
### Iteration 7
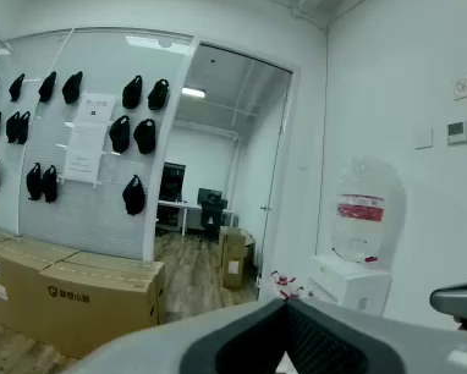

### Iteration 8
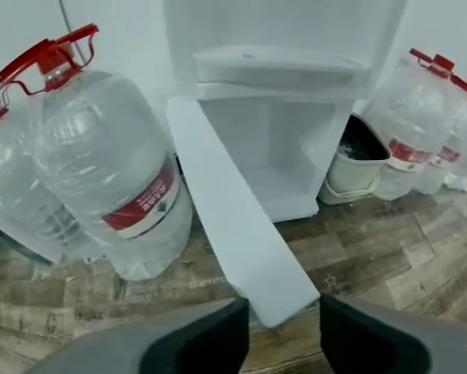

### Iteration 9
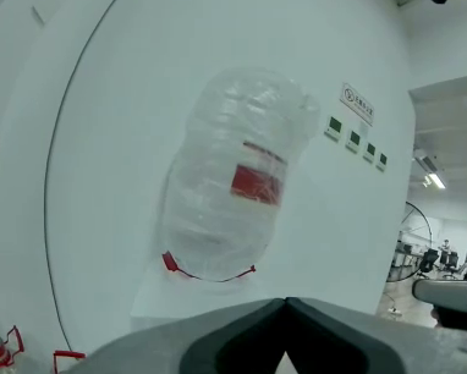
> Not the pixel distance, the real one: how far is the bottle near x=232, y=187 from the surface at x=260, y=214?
8 centimetres.
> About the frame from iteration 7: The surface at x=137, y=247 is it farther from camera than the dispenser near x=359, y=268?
Yep.
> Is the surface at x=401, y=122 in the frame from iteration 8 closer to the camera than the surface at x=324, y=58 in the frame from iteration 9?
Yep.
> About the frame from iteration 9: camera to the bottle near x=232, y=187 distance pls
33 centimetres.
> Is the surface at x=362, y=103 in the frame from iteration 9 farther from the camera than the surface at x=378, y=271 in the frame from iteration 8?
Yep.
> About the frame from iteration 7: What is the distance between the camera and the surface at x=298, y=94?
155 centimetres.
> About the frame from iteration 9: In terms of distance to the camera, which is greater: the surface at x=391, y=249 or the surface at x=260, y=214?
The surface at x=391, y=249.
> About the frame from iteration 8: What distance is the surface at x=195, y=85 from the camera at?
23 centimetres.
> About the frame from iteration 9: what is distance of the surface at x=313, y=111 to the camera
35 centimetres.
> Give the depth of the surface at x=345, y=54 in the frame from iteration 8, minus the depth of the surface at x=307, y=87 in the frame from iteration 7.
-134 centimetres.
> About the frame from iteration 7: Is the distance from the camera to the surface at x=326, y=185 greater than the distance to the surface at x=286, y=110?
Nope.
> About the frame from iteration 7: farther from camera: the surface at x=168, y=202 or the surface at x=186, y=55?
The surface at x=168, y=202.
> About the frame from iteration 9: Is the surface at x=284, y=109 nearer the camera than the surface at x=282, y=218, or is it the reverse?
The surface at x=284, y=109.
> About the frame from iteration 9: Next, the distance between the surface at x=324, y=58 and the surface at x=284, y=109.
63 centimetres.
